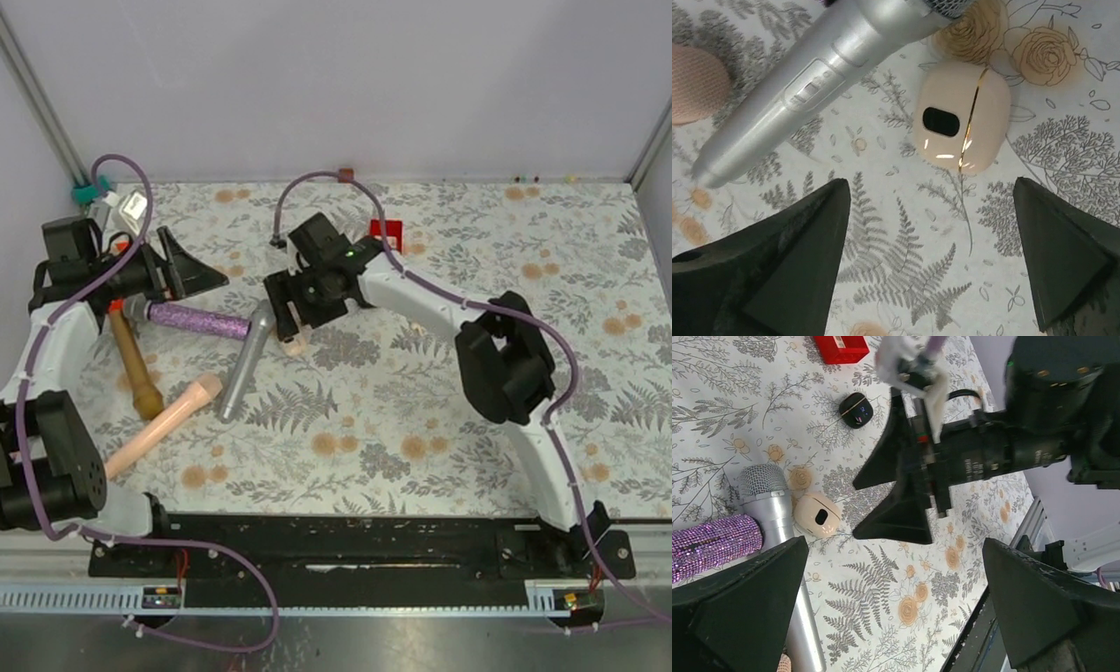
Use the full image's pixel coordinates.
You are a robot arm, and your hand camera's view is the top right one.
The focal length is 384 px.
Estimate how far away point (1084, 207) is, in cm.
19.3
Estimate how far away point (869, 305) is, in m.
0.271
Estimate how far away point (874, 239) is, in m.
0.248
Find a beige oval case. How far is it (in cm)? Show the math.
Pixel: (962, 118)
Endpoints: (948, 169), (974, 64)
Size in pixels = √((974 − 948)² + (169 − 64)²) = 108 px
Actual size ≈ 5.2 cm
Depth = focal length × actual size / size in pixels = 384 × 5.2 / 108 = 18.5 cm
